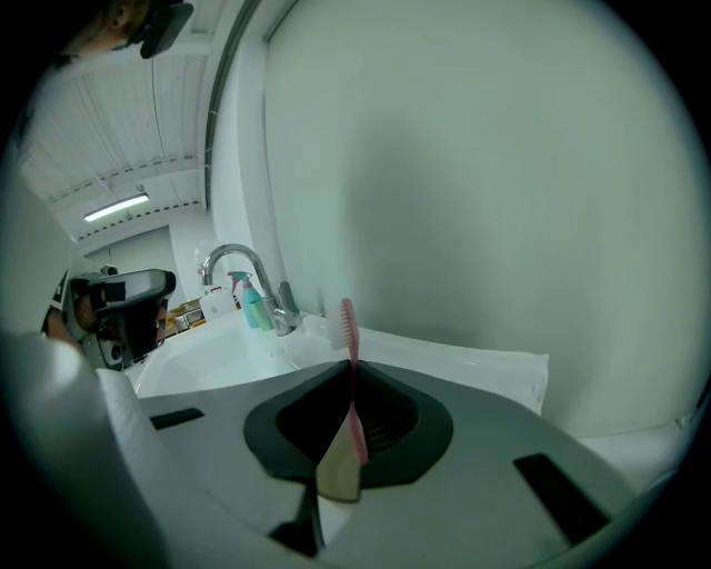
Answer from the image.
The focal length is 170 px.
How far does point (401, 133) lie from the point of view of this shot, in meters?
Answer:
approx. 0.258 meters
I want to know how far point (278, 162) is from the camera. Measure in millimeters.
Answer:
approx. 574 millimeters
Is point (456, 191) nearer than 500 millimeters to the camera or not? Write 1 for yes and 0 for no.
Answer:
1
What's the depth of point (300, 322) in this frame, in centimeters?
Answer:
approx. 40.3 centimeters
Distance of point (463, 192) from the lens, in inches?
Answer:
approx. 9.0 inches
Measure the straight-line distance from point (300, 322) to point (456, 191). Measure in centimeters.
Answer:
approx. 42.9 centimeters
